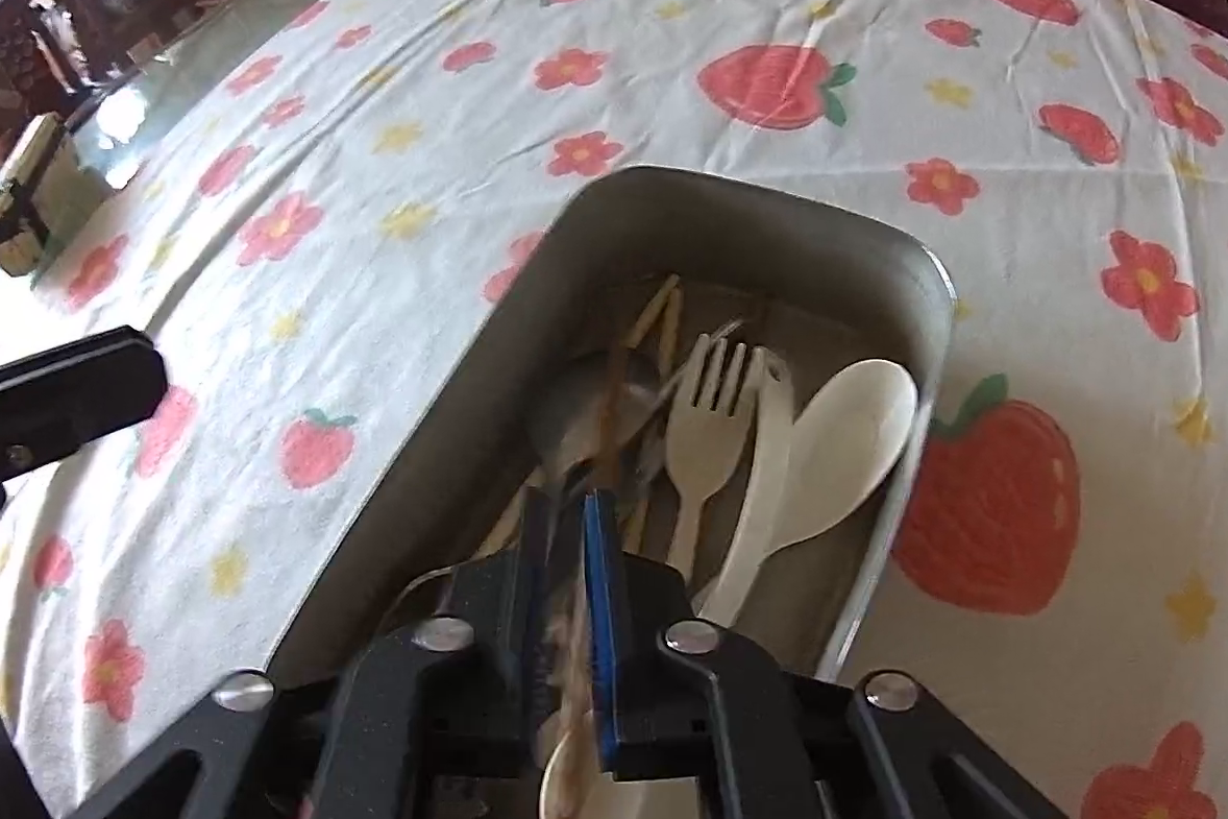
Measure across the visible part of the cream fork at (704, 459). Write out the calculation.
Real span: about 2.2 cm
Edge pixels: (665, 446), (732, 469)
Span in pixels = sqrt((732 - 665)^2 + (469 - 446)^2) = 71 px
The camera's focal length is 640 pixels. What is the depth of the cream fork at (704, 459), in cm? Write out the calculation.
Depth = focal length * real span / span in pixels = 640 * 2.2 / 71 = 19.8 cm
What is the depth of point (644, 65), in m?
0.329
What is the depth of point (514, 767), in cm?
6.7
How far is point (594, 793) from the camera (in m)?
0.128
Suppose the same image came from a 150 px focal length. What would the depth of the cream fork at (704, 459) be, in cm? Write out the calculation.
Depth = focal length * real span / span in pixels = 150 * 2.2 / 71 = 4.6 cm
